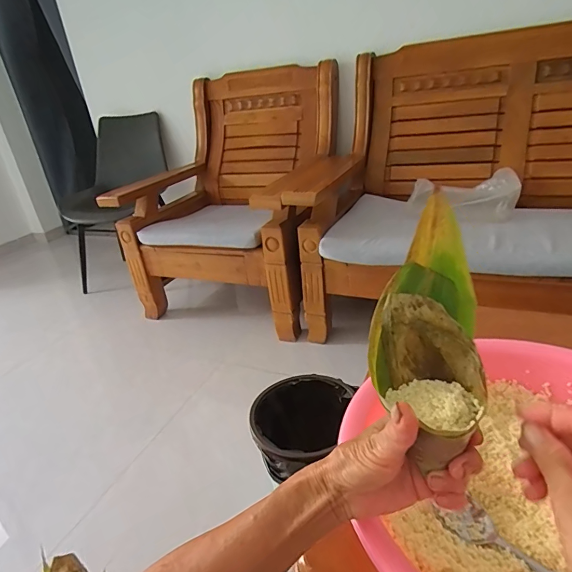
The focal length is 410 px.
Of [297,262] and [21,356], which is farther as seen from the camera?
[21,356]

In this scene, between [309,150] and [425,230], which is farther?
[309,150]

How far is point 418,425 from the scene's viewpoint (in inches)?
10.73

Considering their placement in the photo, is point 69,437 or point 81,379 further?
point 81,379

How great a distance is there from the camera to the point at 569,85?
1313 millimetres

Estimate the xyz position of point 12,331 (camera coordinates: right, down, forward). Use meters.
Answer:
(-1.241, 0.206, 1.847)

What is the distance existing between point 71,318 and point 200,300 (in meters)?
0.63

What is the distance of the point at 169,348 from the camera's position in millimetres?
1627

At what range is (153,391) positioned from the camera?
1.42 m

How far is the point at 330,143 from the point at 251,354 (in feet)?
3.02

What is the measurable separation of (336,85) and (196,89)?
0.69 m

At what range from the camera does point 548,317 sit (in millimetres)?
705

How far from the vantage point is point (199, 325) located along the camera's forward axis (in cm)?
172.7

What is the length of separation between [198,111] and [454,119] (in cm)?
115.2

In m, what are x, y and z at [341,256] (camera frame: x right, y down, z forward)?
(0.178, -0.094, 1.309)

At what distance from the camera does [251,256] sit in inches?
56.54

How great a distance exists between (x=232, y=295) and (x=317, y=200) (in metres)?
0.94

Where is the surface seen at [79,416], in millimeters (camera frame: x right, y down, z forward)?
(-700, 443, 1380)

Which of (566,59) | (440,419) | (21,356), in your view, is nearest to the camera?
(440,419)

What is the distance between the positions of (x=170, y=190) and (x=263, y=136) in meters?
0.50

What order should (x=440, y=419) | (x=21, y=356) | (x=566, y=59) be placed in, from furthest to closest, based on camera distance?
(x=21, y=356) → (x=566, y=59) → (x=440, y=419)

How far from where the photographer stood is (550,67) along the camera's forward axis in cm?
132.1

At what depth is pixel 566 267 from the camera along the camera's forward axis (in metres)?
1.00
